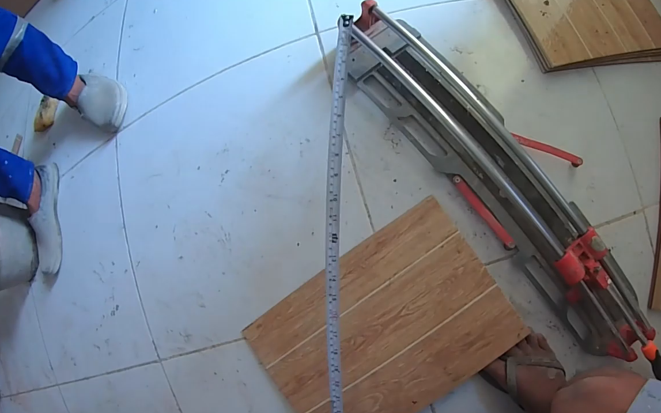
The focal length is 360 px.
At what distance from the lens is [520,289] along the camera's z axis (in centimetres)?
51.5

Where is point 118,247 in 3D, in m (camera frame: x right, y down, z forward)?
(-0.487, 0.071, 0.695)

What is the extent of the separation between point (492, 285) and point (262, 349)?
1.331 feet

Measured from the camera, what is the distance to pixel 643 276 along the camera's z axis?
462mm

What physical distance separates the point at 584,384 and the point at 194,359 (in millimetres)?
664

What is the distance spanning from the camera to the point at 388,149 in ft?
1.937

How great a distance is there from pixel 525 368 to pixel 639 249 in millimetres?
332

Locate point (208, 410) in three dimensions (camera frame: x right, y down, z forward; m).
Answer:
(-0.275, 0.393, 0.610)

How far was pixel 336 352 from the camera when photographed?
0.455m

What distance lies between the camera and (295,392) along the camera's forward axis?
55.1cm

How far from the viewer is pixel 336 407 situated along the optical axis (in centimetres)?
45.9

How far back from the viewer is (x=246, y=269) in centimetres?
61.3

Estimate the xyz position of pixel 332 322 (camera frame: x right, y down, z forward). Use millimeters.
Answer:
(-1, 152, 454)

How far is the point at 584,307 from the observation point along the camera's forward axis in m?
0.462

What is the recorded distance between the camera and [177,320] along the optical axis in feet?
2.108

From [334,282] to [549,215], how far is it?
0.363 m
